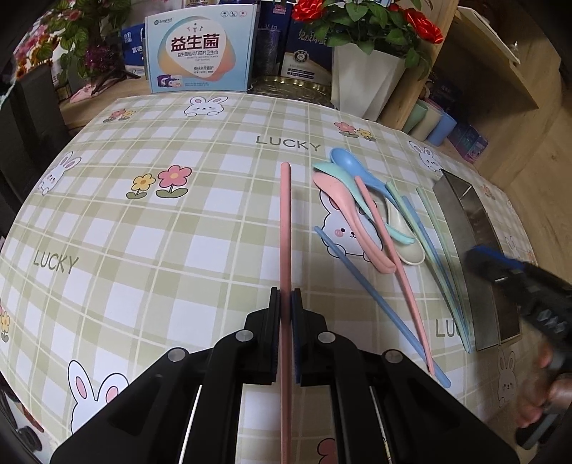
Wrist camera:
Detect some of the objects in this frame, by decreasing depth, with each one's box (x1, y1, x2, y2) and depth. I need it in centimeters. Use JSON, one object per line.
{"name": "dark blue box", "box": [281, 20, 332, 86], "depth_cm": 49.3}
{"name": "dark blue box", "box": [423, 68, 462, 114], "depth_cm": 48.7}
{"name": "blue cup", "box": [426, 112, 457, 146], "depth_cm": 42.0}
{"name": "white flower pot", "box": [332, 44, 405, 120], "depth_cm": 34.8}
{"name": "green chopstick", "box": [416, 187, 470, 333], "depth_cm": 28.6}
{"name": "blue spoon", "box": [330, 148, 399, 210], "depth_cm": 26.7}
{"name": "mint green spoon", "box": [312, 162, 415, 245], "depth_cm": 23.6}
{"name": "pink spoon", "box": [312, 172, 396, 274], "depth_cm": 23.1}
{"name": "white spoon", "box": [385, 198, 425, 266], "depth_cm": 20.1}
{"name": "green chopstick", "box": [386, 181, 472, 353], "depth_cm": 18.8}
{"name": "blue chopstick", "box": [314, 226, 451, 388], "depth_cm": 14.6}

